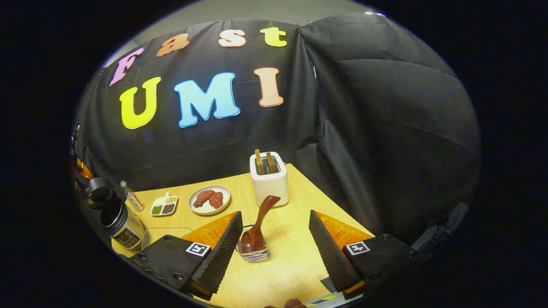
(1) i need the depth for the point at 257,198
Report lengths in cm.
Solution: 47 centimeters
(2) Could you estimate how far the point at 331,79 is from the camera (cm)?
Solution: 77 centimeters
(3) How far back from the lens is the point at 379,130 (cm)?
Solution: 59 centimeters
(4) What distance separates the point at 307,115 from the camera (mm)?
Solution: 958 millimeters
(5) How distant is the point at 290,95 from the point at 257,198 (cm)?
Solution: 81 centimeters
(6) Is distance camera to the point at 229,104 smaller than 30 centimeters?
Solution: nope
